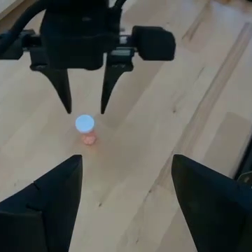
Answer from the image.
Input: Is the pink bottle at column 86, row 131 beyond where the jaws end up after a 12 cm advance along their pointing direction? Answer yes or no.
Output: Yes.
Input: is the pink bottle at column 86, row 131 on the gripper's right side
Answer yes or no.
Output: No.
